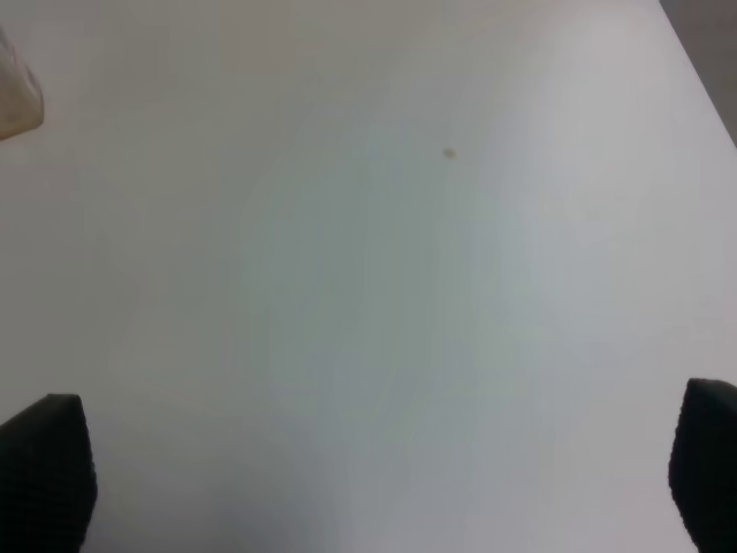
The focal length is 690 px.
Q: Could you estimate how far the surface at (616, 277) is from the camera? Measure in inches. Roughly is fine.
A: The surface at (616, 277) sits about 16 inches away.
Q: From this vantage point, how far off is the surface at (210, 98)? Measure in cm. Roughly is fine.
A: 49 centimetres, roughly.
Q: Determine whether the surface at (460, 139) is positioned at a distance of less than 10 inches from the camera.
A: no
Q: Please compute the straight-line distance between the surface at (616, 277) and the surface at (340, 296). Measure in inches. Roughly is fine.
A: ~6 inches
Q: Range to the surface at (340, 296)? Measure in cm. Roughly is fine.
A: Maybe 40 centimetres.
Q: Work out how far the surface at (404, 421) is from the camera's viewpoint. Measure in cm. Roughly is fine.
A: Close to 36 centimetres.
